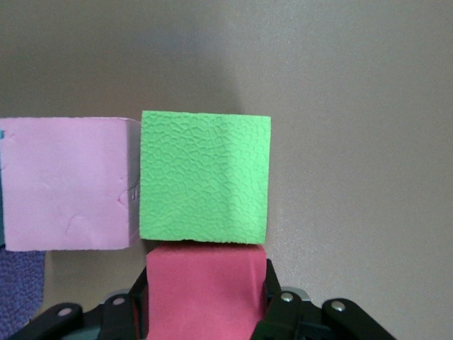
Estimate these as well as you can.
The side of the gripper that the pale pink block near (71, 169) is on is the left.
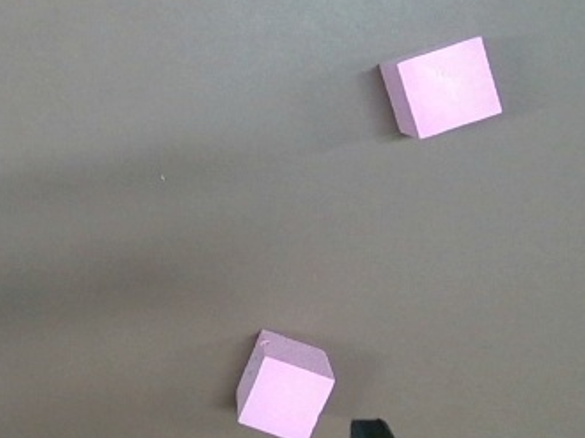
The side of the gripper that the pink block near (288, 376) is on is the right.
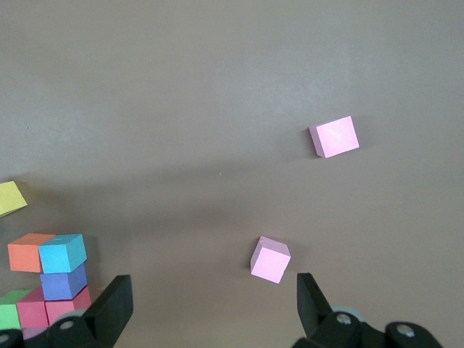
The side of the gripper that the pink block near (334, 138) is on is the right.
